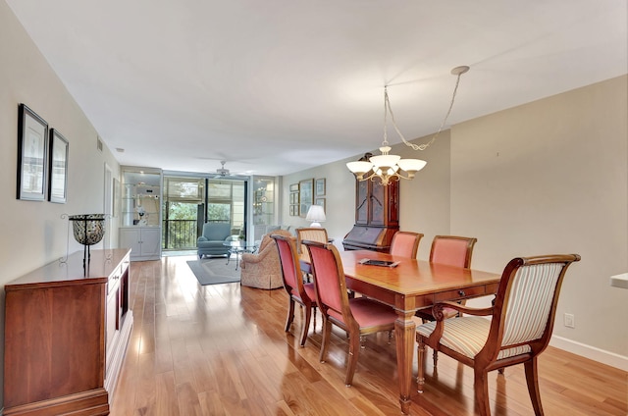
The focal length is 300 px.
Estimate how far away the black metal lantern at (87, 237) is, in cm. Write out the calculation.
Endpoints: (69, 215), (84, 269)
Actual size: about 40.4 cm
Apparent size = sqrt((84 - 69)^2 + (269 - 215)^2) = 56 px
Depth = focal length * actual size / apparent size = 300 * 40.4 / 56 = 216.4 cm
